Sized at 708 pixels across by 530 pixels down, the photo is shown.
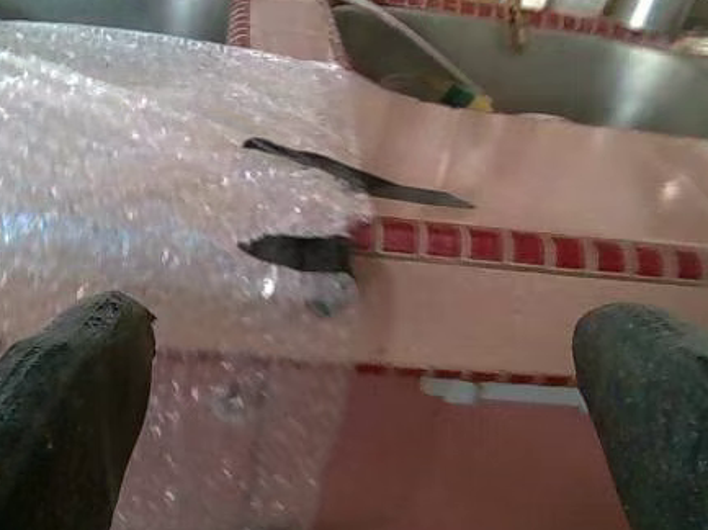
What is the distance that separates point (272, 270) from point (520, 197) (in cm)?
14.7

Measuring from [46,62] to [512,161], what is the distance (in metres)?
0.247

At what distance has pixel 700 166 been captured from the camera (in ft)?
1.336

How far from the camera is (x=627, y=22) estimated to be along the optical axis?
0.762 metres

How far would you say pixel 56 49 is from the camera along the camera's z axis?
1.059 ft

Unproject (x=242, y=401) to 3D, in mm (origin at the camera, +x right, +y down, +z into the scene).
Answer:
(-52, 63, 297)

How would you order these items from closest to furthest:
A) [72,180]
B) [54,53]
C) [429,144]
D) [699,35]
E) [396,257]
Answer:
[72,180]
[396,257]
[54,53]
[429,144]
[699,35]

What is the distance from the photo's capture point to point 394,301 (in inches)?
11.37

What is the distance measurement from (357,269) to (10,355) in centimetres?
20.4

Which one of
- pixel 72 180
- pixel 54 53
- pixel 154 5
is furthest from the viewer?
pixel 154 5

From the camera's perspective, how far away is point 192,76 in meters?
0.334

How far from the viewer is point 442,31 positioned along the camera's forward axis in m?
0.721

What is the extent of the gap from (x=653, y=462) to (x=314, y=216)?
191 mm

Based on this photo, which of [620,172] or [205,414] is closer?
[205,414]

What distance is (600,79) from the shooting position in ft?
2.518

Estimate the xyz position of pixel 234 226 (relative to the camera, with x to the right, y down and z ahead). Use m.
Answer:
(-0.046, -0.015, 0.246)

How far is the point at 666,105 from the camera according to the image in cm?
73.7

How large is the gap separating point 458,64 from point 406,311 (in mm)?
522

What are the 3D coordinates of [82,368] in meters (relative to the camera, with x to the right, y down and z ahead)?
(-0.032, 0.012, 0.074)

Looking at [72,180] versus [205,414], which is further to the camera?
[205,414]

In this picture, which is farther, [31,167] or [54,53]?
[54,53]

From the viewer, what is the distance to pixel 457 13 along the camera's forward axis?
72.0cm

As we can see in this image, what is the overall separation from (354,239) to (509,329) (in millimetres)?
94
